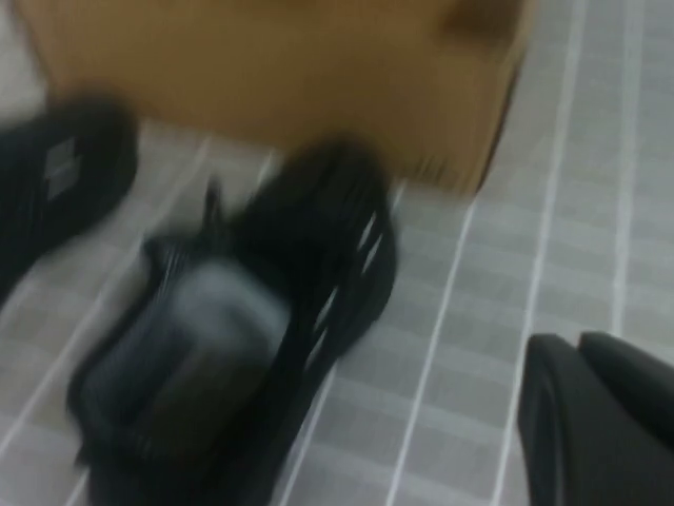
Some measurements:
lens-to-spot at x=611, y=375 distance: 9.8 centimeters
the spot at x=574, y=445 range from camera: 7.9 centimeters
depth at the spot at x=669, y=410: 8.8 centimeters
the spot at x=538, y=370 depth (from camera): 10.8 centimeters
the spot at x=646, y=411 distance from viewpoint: 8.8 centimeters
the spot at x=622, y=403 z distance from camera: 9.1 centimeters
